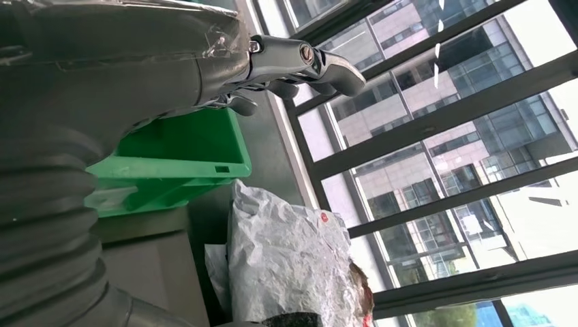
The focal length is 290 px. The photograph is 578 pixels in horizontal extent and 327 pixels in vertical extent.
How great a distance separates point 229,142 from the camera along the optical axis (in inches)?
14.71

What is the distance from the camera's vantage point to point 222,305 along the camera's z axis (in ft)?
1.229

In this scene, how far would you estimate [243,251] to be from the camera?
1.232 feet
